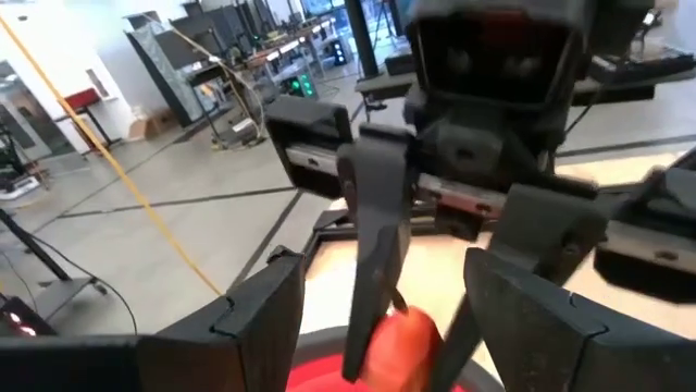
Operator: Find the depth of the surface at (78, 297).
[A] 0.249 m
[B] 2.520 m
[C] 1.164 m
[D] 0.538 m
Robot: [B] 2.520 m
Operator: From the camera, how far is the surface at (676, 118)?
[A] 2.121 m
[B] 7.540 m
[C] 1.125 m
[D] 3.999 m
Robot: [A] 2.121 m
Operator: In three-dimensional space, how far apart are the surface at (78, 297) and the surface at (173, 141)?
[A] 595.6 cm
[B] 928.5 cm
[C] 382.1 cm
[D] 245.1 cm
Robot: [C] 382.1 cm
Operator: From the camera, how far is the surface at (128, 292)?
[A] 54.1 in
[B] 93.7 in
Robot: [B] 93.7 in
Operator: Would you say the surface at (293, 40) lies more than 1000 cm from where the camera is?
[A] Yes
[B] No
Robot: [B] No
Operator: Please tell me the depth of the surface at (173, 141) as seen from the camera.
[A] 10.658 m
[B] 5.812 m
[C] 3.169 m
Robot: [B] 5.812 m
